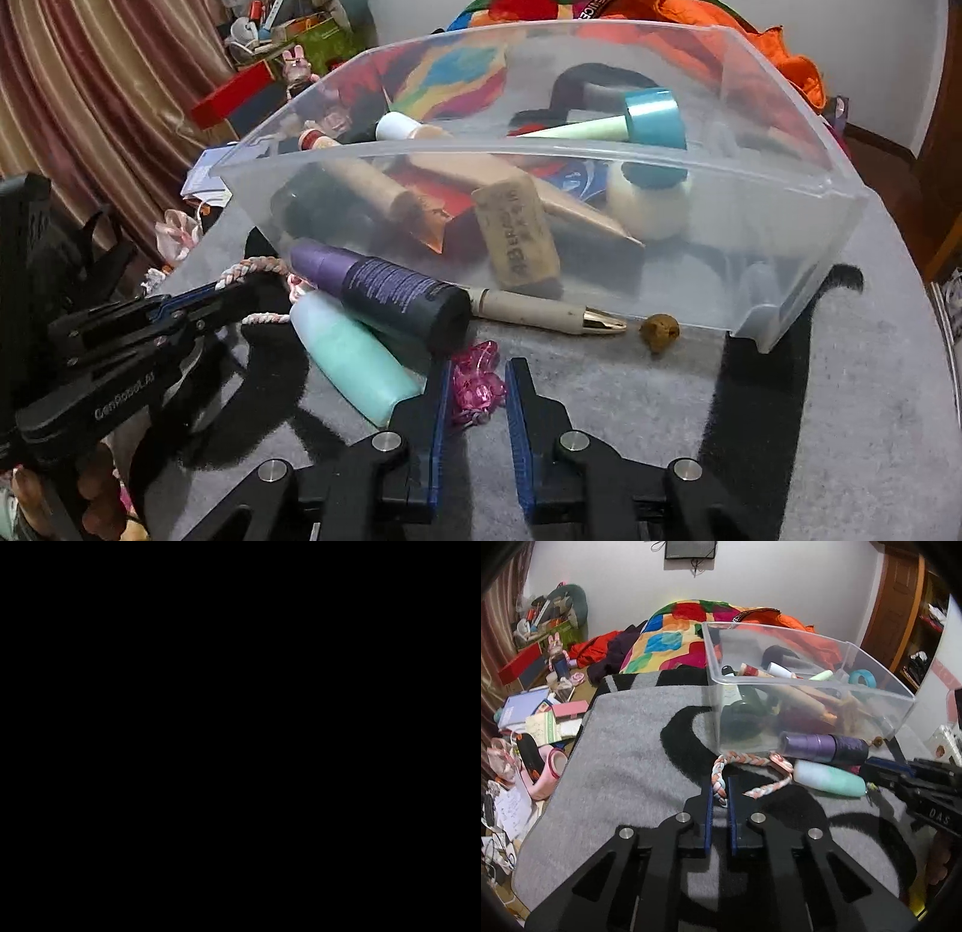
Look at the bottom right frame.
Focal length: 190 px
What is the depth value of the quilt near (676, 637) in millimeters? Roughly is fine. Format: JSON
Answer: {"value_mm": 570}
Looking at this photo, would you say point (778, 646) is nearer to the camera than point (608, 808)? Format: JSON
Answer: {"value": false}
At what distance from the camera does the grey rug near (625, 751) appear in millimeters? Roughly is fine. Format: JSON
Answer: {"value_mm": 143}
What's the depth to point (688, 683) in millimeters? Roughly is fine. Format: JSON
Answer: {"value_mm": 233}
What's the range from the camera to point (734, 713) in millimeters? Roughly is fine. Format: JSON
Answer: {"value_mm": 121}
